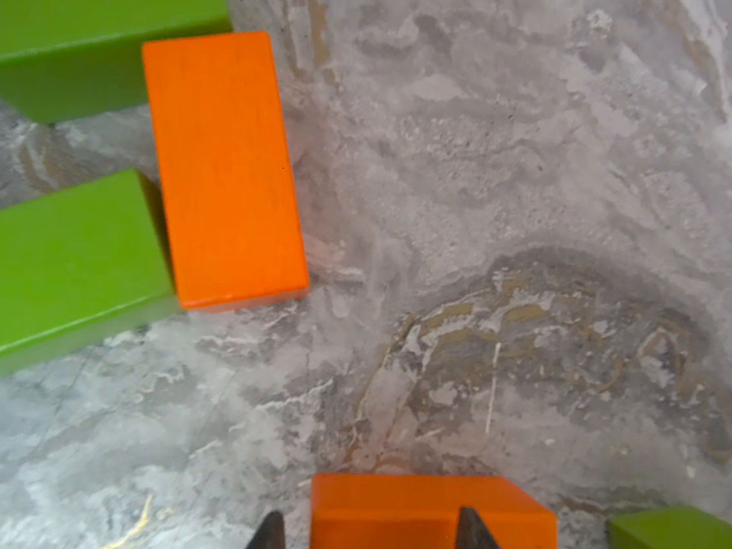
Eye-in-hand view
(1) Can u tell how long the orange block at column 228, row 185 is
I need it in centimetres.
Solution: about 6.0 centimetres
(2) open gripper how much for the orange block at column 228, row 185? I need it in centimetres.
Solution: about 2.9 centimetres
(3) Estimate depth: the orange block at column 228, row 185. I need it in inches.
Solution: about 4.0 inches
